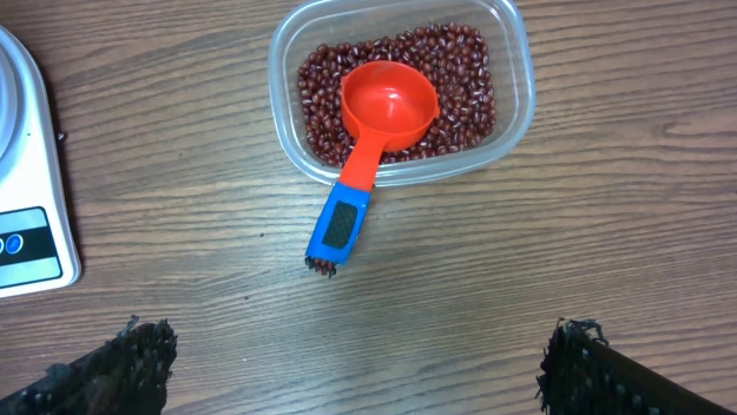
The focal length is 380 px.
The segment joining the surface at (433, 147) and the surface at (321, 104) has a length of 8 cm.
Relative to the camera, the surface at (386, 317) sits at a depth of 31 cm.
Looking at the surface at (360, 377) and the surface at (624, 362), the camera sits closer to the surface at (624, 362).
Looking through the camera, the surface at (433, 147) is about 27 cm away.
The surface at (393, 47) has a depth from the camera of 27 cm.
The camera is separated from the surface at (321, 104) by 27 cm.
